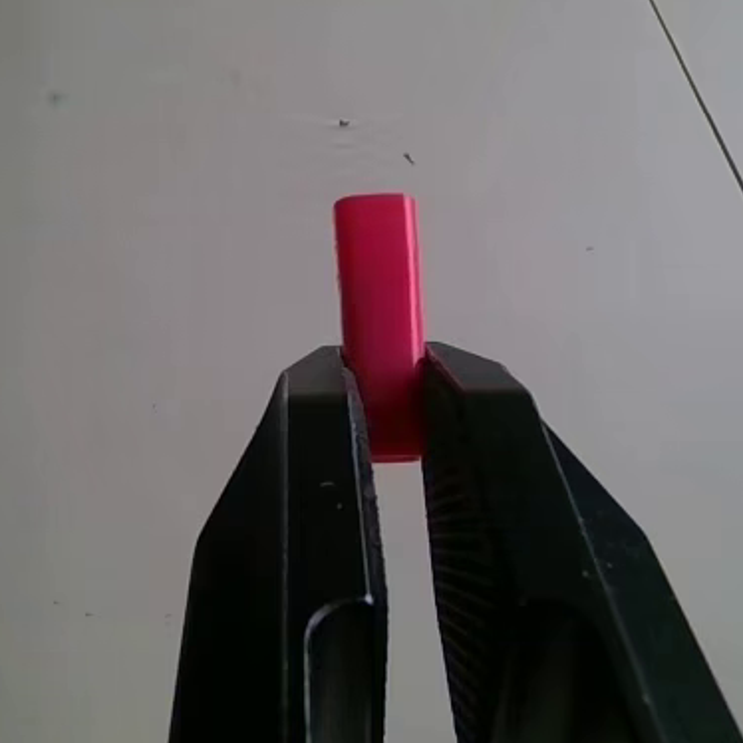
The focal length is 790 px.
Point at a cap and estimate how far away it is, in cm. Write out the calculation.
Location: (378, 289)
Opposite edges: (374, 196), (392, 461)
Span in the image = sqrt((392 - 374)^2 + (461 - 196)^2) = 266 px
Physical span: about 3.3 cm
Distance = focal length * physical span / span in the image = 790 * 3.3 / 266 = 9.8 cm
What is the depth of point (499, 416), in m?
0.076
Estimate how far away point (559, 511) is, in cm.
6.6
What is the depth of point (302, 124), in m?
0.223
